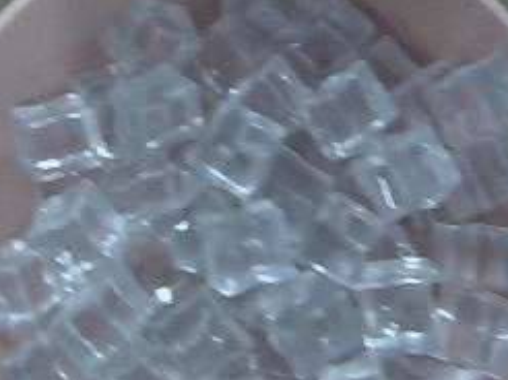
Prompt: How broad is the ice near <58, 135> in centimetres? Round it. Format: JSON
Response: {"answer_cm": 3}

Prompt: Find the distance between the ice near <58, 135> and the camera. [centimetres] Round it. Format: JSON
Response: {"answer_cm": 31}

